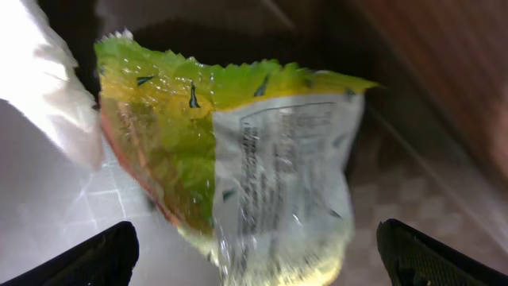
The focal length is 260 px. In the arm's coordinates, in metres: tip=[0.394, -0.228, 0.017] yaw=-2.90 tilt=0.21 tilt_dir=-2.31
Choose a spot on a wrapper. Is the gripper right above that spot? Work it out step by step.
Wrapper: pixel (230, 136)
Going straight down, the gripper lands at: (245, 204)
Gap right in the image ≈ -0.008 m
Gap up in the image ≈ 0.042 m
Image right, in the arm's axes = (cos(yaw), sin(yaw)) = (cos(-2.90), sin(-2.90)) = (-0.971, -0.239)
Image up, in the arm's axes = (-sin(yaw), cos(yaw)) = (0.239, -0.971)
Move = gap right * image right + gap up * image up = -0.008 * (-0.971, -0.239) + 0.042 * (0.239, -0.971) = (0.018, -0.039) m
Goal = tip + move = (0.394, -0.228) + (0.018, -0.039) = (0.412, -0.267) m
Distance to move = sqrt(0.018^2 + (-0.039)^2) = 0.043 m
Lined up (within 0.02 m)? 0.043 >= 0.02, so no
